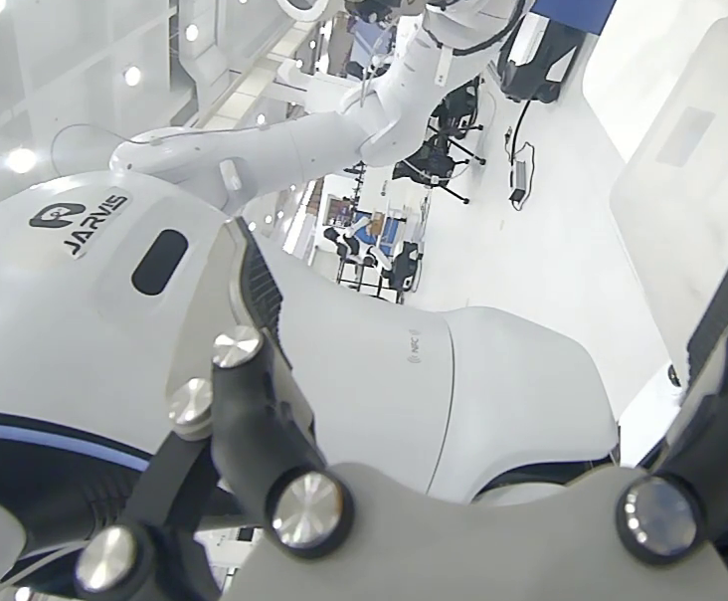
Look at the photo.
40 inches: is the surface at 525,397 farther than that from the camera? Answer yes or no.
No
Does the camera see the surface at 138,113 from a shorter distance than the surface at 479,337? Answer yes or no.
No
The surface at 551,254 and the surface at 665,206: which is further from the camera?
surface at 551,254
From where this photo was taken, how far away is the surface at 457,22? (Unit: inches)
16.1
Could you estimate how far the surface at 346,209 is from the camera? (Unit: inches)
179.0
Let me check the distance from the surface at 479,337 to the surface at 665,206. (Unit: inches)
9.2
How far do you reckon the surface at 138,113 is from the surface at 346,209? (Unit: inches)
92.8
